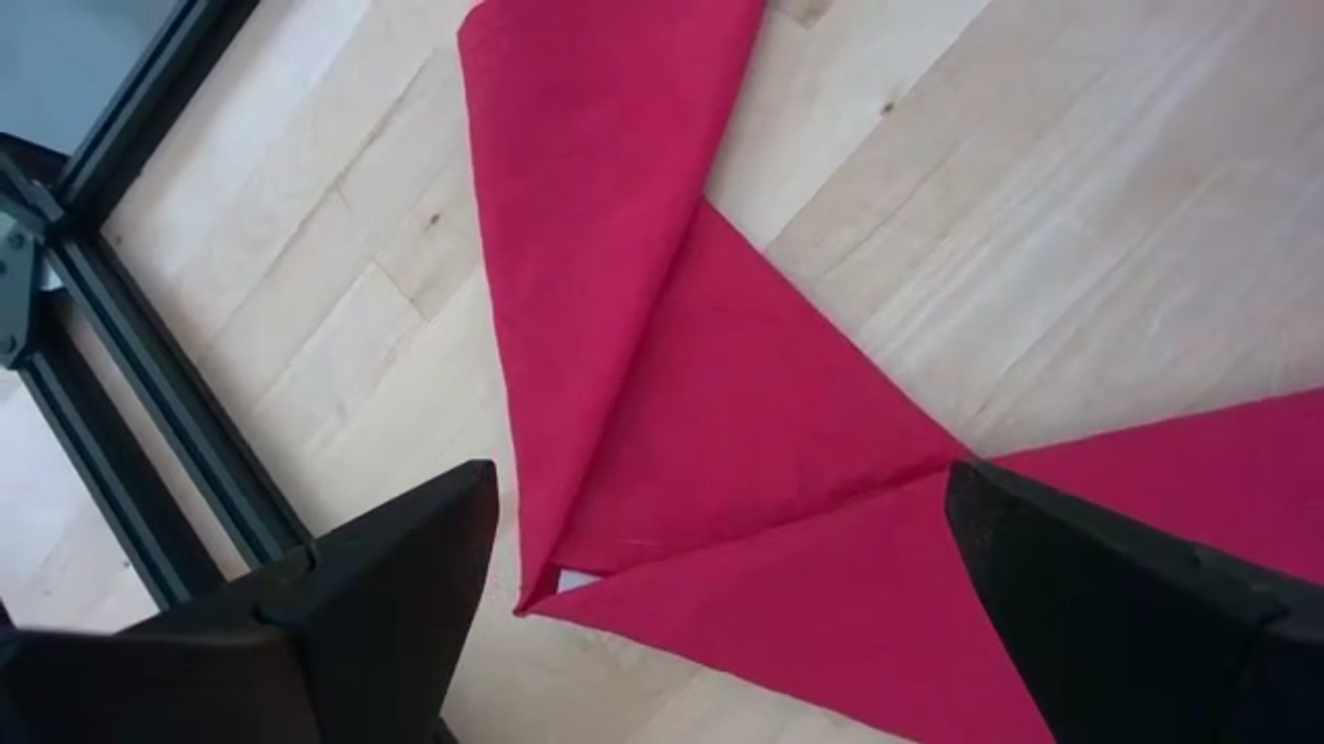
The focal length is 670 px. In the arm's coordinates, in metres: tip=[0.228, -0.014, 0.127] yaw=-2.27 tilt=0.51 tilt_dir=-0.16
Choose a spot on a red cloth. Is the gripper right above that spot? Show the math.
Red cloth: at (733, 463)
Going straight down, the gripper lands at: (803, 462)
Gap right in the picture ≈ -0.026 m
Gap up in the picture ≈ 0.000 m
Picture right, in the arm's axes = (cos(yaw), sin(yaw)) = (cos(-2.27), sin(-2.27)) = (-0.644, -0.765)
Picture up, in the arm's axes = (-sin(yaw), cos(yaw)) = (0.765, -0.644)
Move = gap right * picture right + gap up * picture up = -0.026 * (-0.644, -0.765) + 0.000 * (0.765, -0.644) = (0.017, 0.020) m
Goal = tip + move = (0.228, -0.014) + (0.017, 0.020) = (0.245, 0.006) m
Distance to move = sqrt(0.017^2 + 0.020^2) = 0.026 m
Lined up (within 0.02 m)? 0.026 >= 0.02, so no
